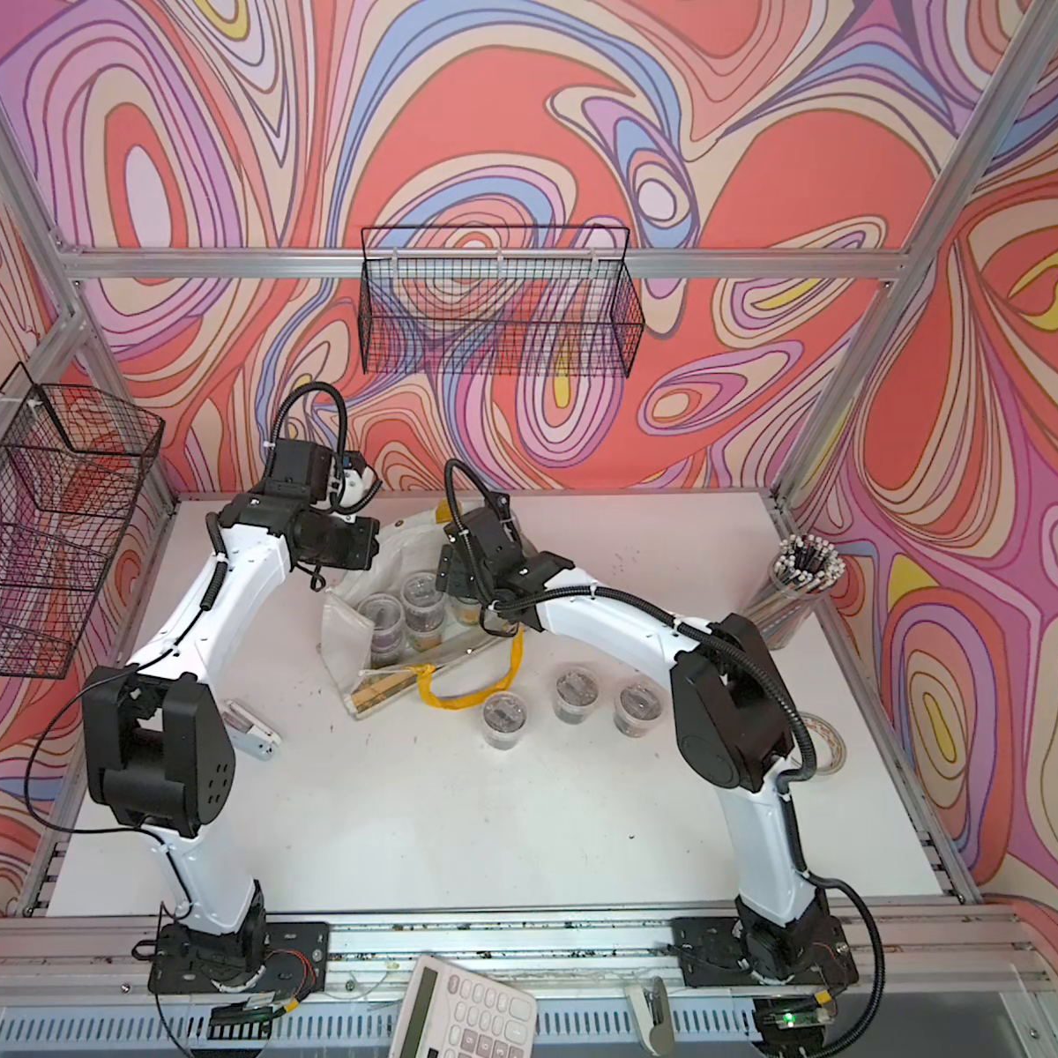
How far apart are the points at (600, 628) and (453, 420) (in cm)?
62.4
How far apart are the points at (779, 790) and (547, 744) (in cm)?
37.9
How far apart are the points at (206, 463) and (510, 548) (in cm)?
71.0
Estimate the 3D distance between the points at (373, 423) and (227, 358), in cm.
25.8
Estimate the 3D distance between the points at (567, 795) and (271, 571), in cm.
52.8
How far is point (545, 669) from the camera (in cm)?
99.2
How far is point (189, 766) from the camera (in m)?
0.472
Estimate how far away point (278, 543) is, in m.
0.599
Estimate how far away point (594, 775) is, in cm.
88.7
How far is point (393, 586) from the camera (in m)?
0.991
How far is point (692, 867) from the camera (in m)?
0.828
